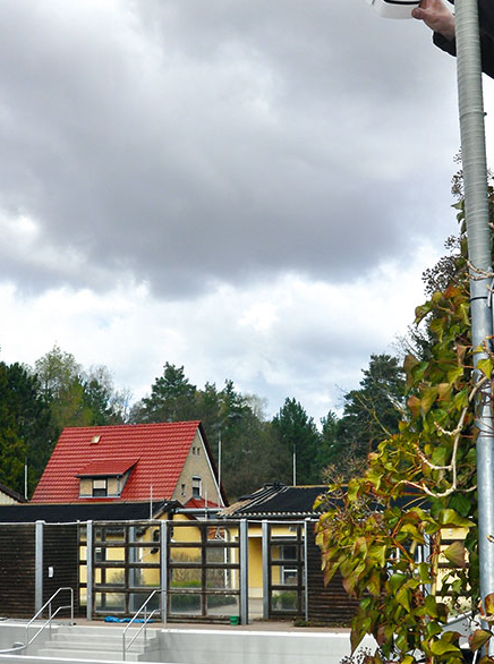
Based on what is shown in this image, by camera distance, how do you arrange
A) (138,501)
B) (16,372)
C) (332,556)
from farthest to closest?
1. (16,372)
2. (138,501)
3. (332,556)

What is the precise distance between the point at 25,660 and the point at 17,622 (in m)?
10.7

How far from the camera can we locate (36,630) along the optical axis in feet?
76.1

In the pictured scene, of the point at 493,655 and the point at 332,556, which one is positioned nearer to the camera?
the point at 493,655

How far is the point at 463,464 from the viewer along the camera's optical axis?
2.54 m

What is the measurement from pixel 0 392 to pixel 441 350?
58983 millimetres

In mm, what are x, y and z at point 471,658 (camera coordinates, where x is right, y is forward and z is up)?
(505, 2410, -732)

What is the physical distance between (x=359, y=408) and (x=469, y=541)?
4887 centimetres

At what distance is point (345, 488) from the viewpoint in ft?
9.30

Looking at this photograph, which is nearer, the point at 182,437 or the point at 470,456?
the point at 470,456

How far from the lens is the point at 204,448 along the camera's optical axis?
47433 mm

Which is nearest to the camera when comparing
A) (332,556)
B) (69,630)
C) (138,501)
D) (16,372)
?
(332,556)

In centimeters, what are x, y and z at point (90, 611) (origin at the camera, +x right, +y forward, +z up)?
(-358, 2495, -638)

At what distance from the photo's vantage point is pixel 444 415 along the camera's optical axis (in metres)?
2.45

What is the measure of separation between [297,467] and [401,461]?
6879cm

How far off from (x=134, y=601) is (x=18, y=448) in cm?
3446

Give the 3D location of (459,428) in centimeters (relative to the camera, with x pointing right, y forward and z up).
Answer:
(47, 236, -21)

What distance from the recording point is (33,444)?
64.4 m

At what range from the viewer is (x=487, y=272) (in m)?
2.31

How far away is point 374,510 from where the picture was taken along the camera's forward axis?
9.01 ft

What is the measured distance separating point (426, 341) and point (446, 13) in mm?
872

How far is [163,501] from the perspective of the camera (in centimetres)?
3844

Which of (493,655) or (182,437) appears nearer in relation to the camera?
(493,655)
